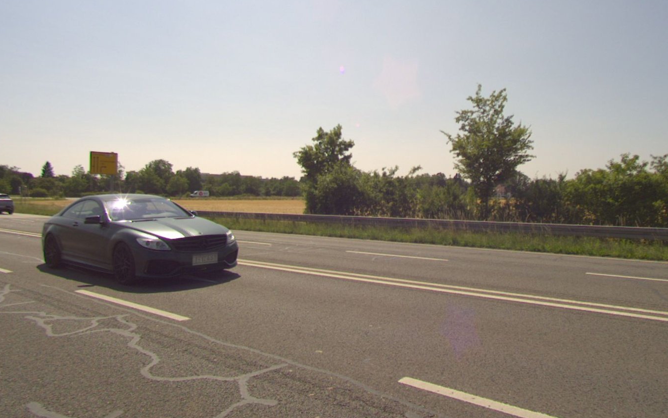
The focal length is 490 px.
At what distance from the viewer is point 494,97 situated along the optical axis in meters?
20.7

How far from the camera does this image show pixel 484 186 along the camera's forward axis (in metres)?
22.1

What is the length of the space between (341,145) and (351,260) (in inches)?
656

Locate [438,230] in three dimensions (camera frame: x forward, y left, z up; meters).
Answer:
(16.63, -3.56, -0.69)

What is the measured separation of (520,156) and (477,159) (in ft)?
6.22

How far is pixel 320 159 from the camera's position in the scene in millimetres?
27166

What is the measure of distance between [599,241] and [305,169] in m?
16.6

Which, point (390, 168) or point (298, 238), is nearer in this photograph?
point (298, 238)

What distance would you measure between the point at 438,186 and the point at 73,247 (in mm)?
18074

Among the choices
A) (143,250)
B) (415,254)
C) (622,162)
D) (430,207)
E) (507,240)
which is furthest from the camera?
(430,207)

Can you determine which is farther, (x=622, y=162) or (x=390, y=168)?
(x=390, y=168)

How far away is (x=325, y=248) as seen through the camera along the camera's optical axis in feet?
46.1

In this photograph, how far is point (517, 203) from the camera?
20676 mm

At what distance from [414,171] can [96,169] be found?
1158 inches

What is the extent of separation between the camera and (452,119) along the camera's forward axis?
22.1m

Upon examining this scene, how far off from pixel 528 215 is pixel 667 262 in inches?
317

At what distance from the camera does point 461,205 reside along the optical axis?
21966 mm

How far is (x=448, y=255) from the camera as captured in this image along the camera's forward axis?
1268 cm

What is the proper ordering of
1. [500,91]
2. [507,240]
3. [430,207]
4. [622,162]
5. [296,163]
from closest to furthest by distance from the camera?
[507,240]
[622,162]
[500,91]
[430,207]
[296,163]

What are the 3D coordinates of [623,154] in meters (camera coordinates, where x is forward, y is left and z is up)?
(17.73, -10.91, 1.96)

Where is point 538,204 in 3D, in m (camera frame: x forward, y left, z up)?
(19.35, -8.23, 0.16)

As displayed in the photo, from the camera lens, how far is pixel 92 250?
8901mm

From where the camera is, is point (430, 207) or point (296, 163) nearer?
point (430, 207)
